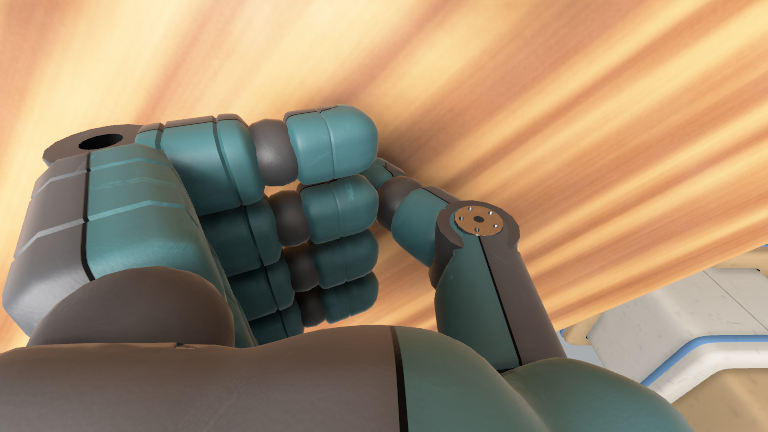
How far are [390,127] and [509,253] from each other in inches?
3.68

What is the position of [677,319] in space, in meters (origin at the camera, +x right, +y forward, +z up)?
(0.503, 0.531, -0.177)

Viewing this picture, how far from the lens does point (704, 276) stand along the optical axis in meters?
0.59

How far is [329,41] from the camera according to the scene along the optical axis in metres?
0.14

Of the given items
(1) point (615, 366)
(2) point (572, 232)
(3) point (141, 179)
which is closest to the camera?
(3) point (141, 179)

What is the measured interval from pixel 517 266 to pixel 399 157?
9.6 cm

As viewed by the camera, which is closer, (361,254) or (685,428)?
(685,428)

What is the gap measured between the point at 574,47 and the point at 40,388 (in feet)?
0.63

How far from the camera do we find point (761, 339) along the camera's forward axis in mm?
491

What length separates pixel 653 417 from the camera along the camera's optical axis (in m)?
0.04

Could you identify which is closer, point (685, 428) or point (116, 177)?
point (685, 428)

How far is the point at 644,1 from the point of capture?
0.436 ft

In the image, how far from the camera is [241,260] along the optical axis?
110mm

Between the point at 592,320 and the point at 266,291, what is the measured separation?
0.82 m

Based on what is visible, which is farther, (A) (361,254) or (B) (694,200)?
(B) (694,200)

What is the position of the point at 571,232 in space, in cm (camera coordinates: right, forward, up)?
(13.0, 21.5, -1.1)

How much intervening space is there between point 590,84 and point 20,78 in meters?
0.28

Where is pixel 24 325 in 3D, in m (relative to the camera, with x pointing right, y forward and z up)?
(-0.054, 0.047, -0.016)

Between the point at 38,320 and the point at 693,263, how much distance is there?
34.6 centimetres

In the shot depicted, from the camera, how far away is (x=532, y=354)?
0.08 m

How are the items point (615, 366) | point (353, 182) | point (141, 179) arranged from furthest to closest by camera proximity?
point (615, 366), point (353, 182), point (141, 179)

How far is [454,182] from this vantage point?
0.19 m

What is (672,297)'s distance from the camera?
21.93 inches
